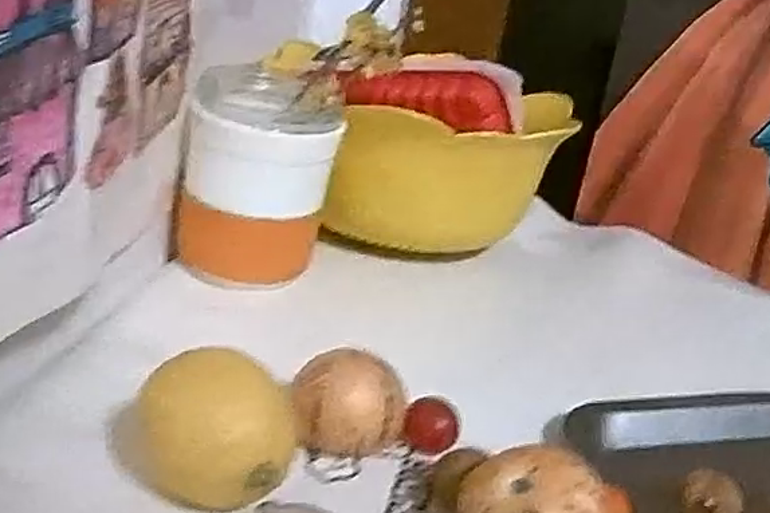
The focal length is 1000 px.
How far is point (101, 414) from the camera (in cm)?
39.8
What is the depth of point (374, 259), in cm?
61.2
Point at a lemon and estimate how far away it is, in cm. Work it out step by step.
Location: (212, 418)
Edges: (202, 348), (227, 511)
Size in pixels = √((227 - 202)² + (511 - 348)²) = 165 px
True size ≈ 5.8 cm
Depth = focal length · true size / size in pixels = 1000 · 5.8 / 165 = 35.2 cm
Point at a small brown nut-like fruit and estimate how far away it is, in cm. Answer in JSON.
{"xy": [712, 502], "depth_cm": 38.3}
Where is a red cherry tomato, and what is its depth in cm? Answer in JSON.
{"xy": [429, 423], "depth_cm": 41.1}
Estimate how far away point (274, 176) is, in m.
0.505
